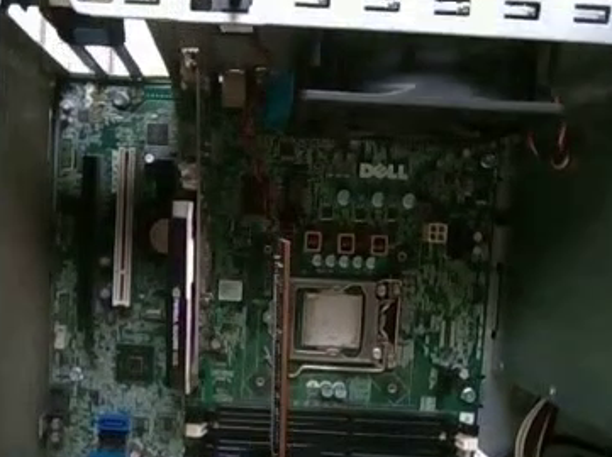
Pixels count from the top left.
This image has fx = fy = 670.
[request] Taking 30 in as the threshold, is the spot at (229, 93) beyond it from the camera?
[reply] no
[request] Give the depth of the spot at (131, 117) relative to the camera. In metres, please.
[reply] roughly 0.370 m
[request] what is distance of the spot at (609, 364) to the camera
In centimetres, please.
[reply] roughly 27.8 cm
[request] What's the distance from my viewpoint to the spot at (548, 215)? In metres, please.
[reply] roughly 0.346 m
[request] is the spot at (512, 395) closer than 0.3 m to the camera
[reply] no
